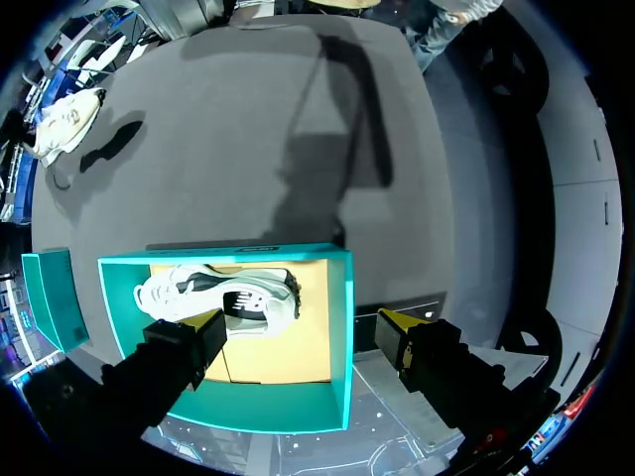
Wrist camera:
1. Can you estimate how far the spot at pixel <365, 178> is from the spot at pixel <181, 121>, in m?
0.393
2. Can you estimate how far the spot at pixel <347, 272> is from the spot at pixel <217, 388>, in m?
0.375
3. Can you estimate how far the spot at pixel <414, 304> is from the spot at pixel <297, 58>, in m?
0.583
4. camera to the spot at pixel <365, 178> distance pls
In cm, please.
35.7
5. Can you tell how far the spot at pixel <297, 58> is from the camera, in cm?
33.4
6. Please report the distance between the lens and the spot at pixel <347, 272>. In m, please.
0.220
